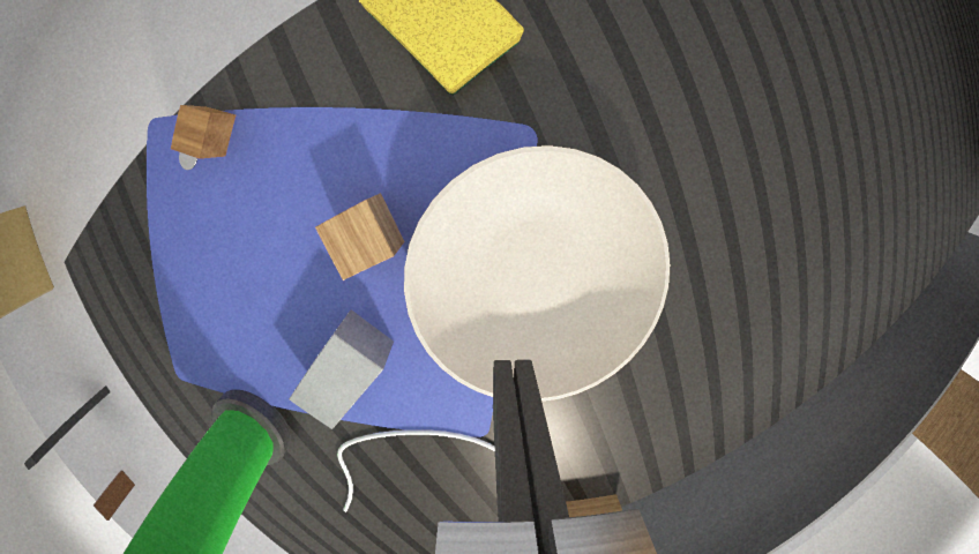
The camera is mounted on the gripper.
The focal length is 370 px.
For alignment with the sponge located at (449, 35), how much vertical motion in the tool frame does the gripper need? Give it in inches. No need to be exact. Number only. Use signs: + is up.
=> +6
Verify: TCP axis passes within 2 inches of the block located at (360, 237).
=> no
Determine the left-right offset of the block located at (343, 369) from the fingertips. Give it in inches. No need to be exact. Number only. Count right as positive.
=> -4
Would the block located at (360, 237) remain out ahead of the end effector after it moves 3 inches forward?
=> yes
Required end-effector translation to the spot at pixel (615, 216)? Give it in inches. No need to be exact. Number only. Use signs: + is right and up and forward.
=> +3, +1, +6
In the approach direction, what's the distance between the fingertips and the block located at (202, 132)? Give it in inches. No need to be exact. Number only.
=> 5
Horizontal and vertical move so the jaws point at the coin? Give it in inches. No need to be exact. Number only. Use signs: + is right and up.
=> -10, +4
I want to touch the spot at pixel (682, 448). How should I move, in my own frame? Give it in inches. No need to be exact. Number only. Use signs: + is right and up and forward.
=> +9, -9, +7
